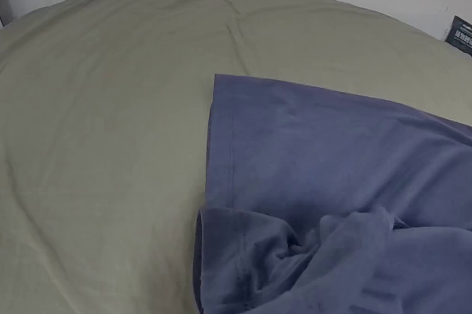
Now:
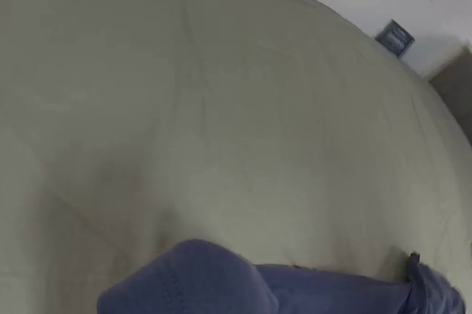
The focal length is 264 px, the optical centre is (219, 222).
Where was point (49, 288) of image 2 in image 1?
out of view
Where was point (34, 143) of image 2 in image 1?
[83, 217]
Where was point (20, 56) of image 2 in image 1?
[68, 98]
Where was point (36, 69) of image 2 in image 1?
[87, 113]
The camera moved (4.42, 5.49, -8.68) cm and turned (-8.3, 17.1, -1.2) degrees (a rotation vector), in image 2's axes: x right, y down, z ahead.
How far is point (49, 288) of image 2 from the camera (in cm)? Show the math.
Match in image 1: out of view, so can't triangulate
Depth ≈ 19.7 cm
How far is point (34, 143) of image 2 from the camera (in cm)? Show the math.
Match in image 1: (83, 217)
Lens distortion: too large to triangulate
Depth ≈ 23.6 cm
